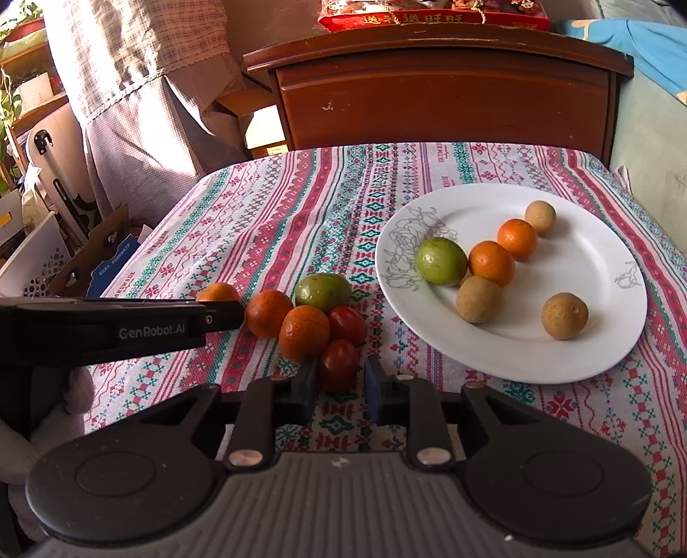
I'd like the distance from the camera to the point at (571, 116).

0.274 m

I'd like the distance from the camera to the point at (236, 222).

0.324 m

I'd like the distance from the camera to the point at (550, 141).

0.308 m

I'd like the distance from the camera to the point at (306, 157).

0.378 m

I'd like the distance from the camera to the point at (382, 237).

0.230 m

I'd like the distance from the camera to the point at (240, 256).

0.273 m

